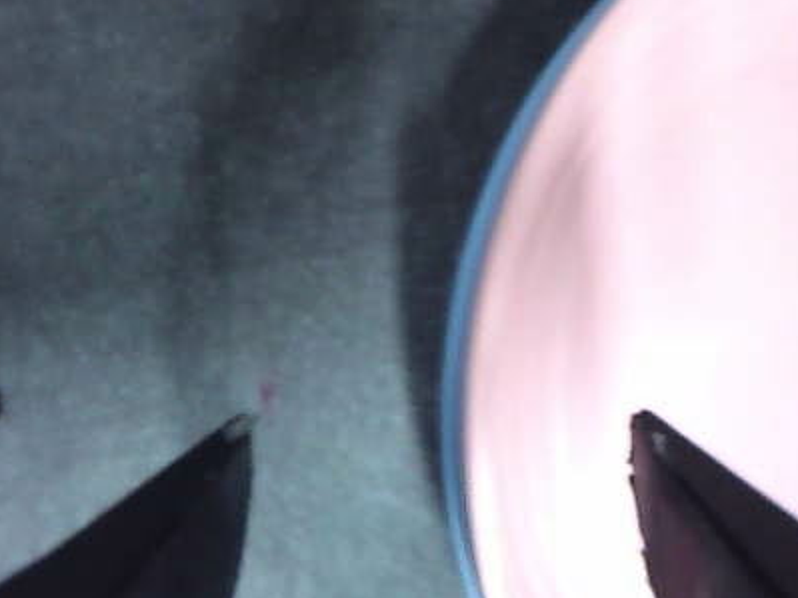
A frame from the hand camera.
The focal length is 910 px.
### By how much, and which way, is the pink plate at (x=787, y=245) off to the side of the gripper? Tell me briefly.
Just about 2.9 inches right.

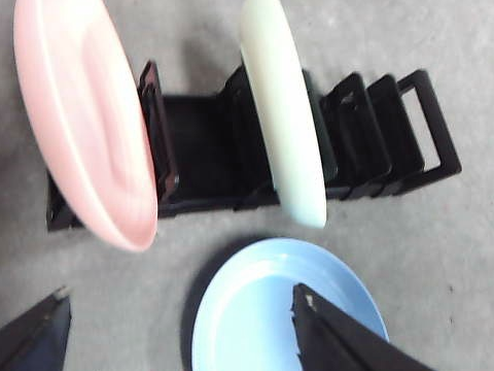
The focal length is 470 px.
### By how much, and which way, is the blue plate at (x=257, y=343) off to the side of the gripper? Tell me briefly.
Just about 2.5 inches right.

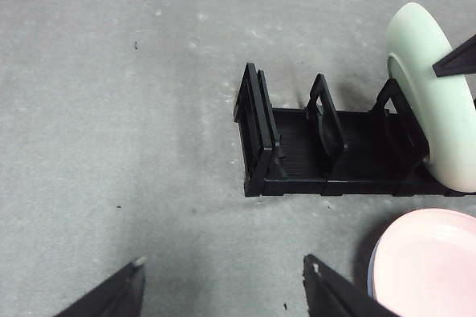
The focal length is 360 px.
### By how much, and which way, is the pink plate at (x=436, y=268) off to the side of the gripper? Tell me briefly.
Just about 8.1 inches right.

